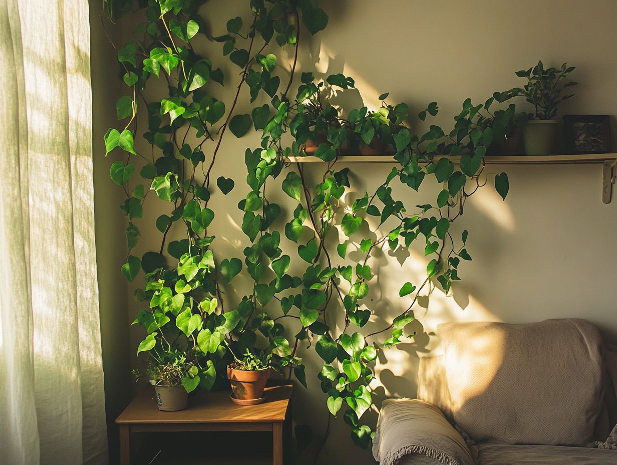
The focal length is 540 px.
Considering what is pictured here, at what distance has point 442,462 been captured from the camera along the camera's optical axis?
1718 millimetres

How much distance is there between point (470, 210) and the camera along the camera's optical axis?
7.66 ft

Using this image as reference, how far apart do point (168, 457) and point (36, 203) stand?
1196mm

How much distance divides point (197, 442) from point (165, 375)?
516 mm

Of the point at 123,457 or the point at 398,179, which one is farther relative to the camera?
the point at 398,179

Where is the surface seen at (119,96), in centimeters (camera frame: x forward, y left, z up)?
(237, 83, 60)

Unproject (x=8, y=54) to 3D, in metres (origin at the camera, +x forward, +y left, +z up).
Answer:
(1.48, 0.82, 0.49)

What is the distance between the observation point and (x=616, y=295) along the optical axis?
7.64ft

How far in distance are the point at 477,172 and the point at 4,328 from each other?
1.84 m

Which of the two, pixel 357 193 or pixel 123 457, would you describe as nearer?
pixel 123 457

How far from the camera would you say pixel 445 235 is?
7.70 feet

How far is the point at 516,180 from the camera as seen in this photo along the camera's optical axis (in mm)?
2326

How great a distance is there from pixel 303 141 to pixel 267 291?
0.64m

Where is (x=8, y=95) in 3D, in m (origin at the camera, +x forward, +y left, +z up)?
(1.49, 0.83, 0.38)

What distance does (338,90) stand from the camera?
2.35 metres

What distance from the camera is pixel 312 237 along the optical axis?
7.84 ft

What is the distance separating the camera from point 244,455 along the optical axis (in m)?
2.23

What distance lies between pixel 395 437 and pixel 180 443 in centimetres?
105

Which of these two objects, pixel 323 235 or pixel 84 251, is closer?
pixel 84 251

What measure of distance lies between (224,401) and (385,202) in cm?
104

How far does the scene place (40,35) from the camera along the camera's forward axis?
1.67m
